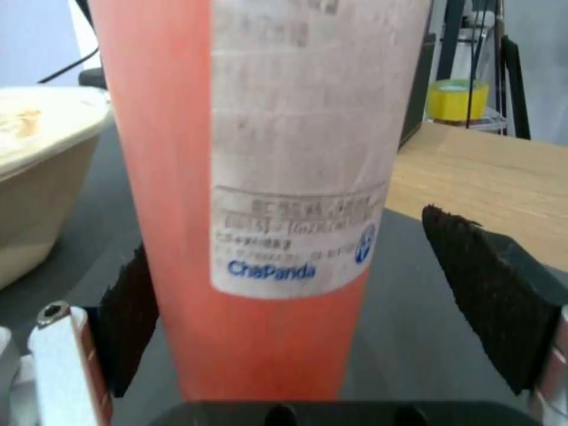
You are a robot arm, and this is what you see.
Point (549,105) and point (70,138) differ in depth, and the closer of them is point (70,138).
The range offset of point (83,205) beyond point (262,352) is 0.176 m.
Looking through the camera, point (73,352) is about 0.061 m away.
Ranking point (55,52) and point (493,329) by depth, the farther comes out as point (55,52).
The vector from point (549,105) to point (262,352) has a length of 2.529 m.
